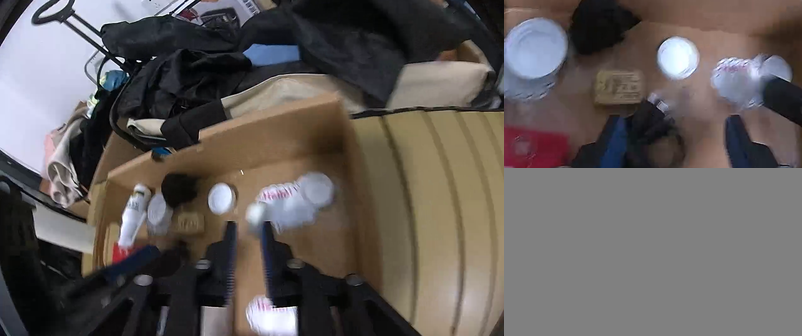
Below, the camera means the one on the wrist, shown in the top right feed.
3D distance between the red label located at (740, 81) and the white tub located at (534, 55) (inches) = 6
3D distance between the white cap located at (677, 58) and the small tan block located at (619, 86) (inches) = 2
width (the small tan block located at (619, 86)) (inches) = 1
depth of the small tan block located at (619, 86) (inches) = 7
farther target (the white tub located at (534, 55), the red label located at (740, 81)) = red label
